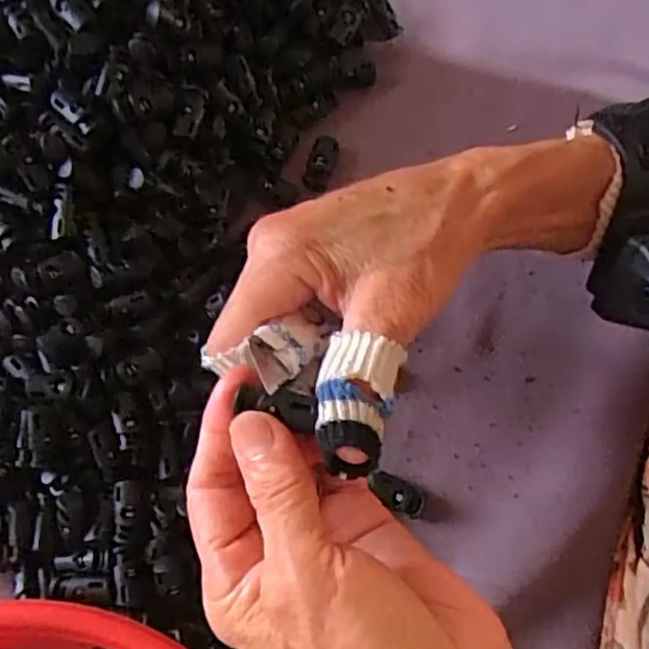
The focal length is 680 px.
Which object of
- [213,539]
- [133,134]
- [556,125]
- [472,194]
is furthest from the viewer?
[556,125]

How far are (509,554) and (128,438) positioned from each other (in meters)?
0.181

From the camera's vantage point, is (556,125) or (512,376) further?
(556,125)

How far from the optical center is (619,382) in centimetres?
33.7

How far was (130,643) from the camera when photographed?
0.913ft

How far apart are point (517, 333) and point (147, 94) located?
215 millimetres

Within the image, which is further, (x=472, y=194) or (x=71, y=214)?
(x=71, y=214)

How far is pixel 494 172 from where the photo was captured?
24.4cm

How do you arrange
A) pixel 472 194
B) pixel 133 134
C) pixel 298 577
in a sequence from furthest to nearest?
pixel 133 134 > pixel 472 194 > pixel 298 577

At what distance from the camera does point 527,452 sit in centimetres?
33.1

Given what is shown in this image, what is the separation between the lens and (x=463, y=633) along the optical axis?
19.3cm

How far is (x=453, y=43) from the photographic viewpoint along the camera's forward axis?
398 mm

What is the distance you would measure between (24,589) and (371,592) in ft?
0.628

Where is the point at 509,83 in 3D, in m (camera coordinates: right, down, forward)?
(0.103, -0.134, 0.391)

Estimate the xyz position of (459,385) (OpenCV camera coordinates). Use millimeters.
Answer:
(68, 31, 341)

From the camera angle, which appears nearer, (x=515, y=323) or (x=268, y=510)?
(x=268, y=510)

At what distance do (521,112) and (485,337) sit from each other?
0.436 feet

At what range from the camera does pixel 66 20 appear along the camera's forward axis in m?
0.321

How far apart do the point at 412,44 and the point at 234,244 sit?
15.6cm

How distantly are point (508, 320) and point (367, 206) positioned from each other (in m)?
0.149

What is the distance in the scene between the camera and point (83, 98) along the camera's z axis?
1.050 ft

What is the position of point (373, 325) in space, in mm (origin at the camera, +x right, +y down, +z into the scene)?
(15, 0, 215)

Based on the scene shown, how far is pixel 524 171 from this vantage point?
0.811ft
